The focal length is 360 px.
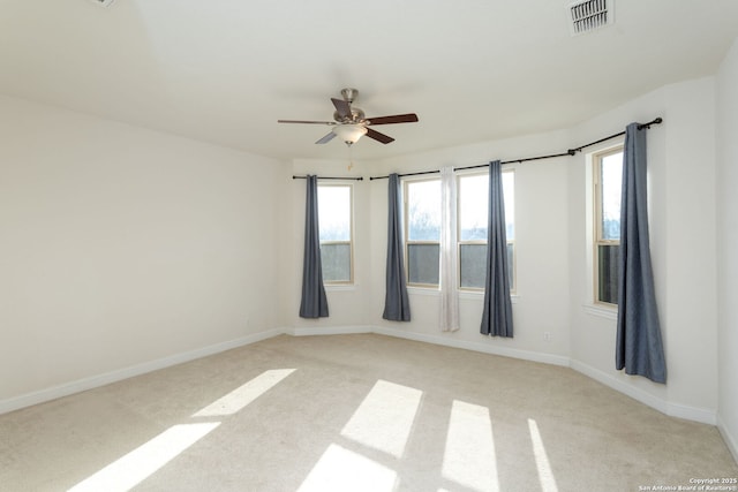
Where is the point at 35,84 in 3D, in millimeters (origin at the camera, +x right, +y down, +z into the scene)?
(-2678, -1295, 2914)

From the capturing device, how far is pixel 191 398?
3.33 m

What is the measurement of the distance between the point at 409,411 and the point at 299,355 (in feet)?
6.39

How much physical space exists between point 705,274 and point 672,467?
1470 millimetres

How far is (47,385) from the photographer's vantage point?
3311 millimetres

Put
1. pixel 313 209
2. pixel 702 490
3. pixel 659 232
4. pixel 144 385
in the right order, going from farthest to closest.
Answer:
pixel 313 209 > pixel 144 385 > pixel 659 232 > pixel 702 490

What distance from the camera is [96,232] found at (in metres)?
3.67

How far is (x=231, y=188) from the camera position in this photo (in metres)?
5.00

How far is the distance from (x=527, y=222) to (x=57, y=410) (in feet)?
16.5

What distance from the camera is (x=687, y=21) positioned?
84.3 inches

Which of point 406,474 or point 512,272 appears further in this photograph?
point 512,272

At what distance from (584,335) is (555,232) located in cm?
118

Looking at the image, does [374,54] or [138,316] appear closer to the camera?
[374,54]

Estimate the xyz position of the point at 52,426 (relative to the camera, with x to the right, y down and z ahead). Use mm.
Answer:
(-2456, 1405, 2818)

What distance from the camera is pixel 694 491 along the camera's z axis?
6.75 ft

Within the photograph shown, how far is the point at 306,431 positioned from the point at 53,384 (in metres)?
2.52

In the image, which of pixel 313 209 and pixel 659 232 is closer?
pixel 659 232

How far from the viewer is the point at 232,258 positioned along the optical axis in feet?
16.5

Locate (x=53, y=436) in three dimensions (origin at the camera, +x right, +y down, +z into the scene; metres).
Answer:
(-2.33, 1.40, 2.68)

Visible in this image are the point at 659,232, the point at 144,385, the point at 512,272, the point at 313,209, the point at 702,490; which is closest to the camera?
the point at 702,490

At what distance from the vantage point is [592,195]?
381 cm

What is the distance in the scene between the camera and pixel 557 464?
2.30 meters

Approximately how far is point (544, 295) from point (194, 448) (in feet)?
12.5
